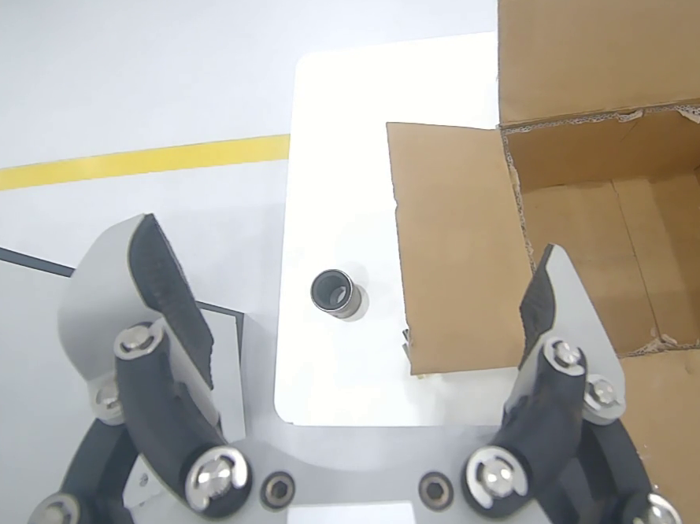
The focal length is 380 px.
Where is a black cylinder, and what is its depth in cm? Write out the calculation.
Location: (336, 295)
Endpoints: (322, 310), (352, 280)
Span in the image = sqrt((352 - 322)^2 + (310 - 280)^2) = 42 px
True span ≈ 4.9 cm
Distance from the camera = focal length * true span / span in the image = 380 * 4.9 / 42 = 44.3 cm
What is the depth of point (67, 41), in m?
1.639
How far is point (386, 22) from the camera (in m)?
1.470
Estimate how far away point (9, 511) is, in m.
0.375
